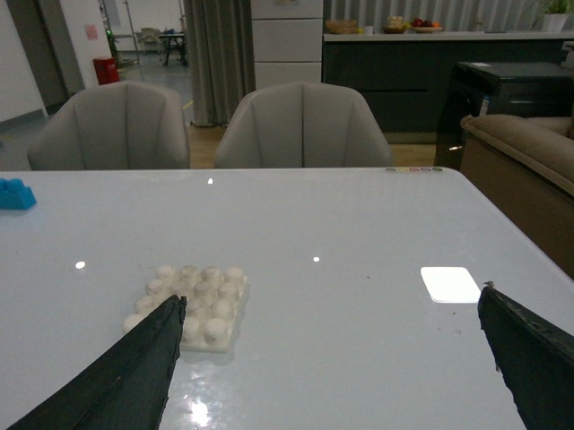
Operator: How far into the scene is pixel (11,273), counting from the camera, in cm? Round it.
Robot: Roughly 53 centimetres.
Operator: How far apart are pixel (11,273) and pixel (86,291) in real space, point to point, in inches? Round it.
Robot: Roughly 6 inches.
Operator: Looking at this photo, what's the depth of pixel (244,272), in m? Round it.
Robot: Roughly 0.53 metres.
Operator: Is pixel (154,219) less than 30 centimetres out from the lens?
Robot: No.
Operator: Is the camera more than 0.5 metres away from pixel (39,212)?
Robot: Yes.
